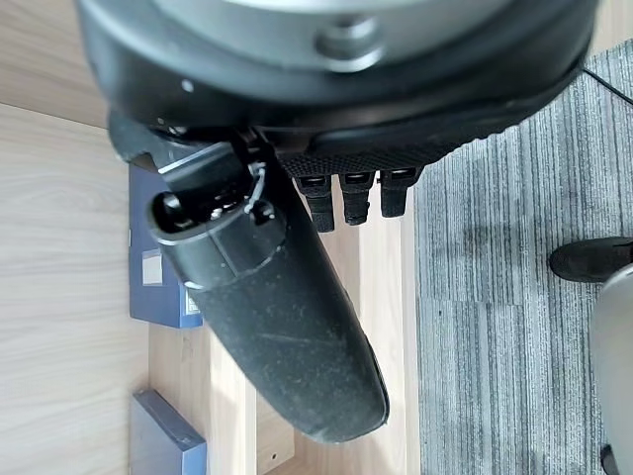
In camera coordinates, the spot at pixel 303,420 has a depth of 3.3 in.
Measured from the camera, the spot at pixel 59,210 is 18.2 in away.
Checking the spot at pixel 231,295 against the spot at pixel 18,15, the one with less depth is the spot at pixel 231,295.
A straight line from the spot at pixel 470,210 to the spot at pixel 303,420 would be 25.3 in long.
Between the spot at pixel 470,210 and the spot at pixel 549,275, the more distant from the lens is the spot at pixel 470,210.
